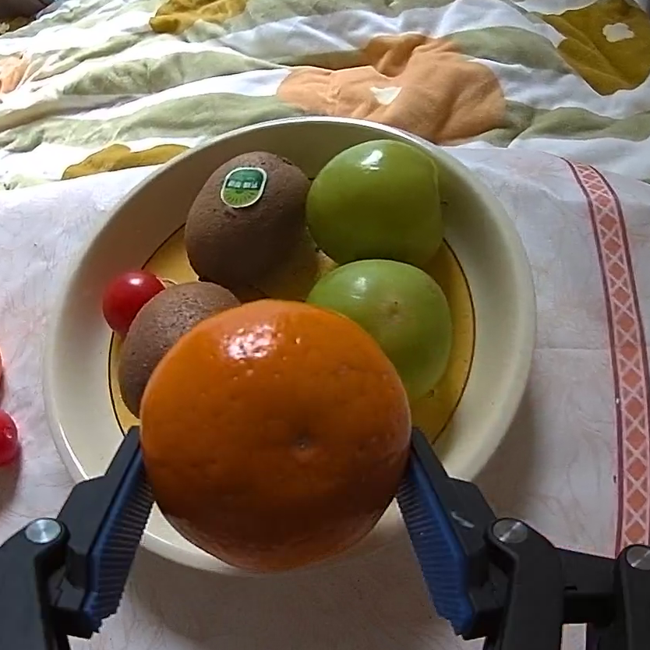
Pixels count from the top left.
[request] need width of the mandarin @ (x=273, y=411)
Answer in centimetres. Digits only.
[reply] 5.4
